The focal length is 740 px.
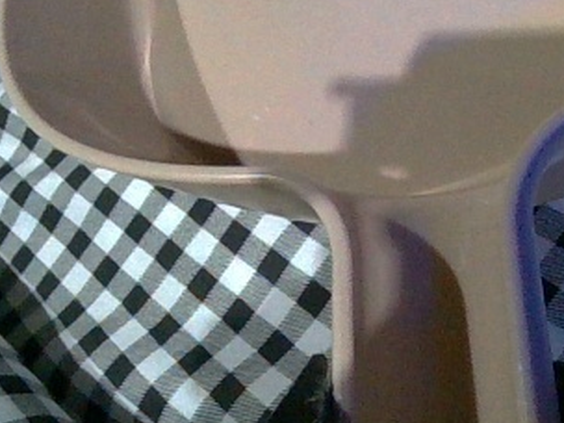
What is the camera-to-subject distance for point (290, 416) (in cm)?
8.5

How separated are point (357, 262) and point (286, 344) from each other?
0.498ft

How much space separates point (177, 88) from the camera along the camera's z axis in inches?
8.92

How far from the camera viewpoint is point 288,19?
21.7 cm

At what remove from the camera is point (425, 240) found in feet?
0.353

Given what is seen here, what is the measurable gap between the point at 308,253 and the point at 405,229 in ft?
0.494

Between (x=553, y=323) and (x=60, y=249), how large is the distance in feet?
0.656

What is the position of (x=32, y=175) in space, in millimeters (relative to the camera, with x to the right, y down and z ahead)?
(-106, -16, 332)

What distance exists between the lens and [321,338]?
0.803 ft

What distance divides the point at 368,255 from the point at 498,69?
9.2cm

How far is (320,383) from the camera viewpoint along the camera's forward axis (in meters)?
0.091

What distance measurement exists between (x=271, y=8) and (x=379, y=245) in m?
0.134

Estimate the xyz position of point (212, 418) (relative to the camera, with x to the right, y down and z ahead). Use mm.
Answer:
(-22, 69, 250)

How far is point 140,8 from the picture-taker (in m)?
0.244

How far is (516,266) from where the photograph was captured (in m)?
0.089

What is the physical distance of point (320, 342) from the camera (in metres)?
0.245

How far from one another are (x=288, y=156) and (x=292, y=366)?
8.1cm

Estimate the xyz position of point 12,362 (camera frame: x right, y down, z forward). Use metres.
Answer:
(-0.088, 0.050, 0.254)
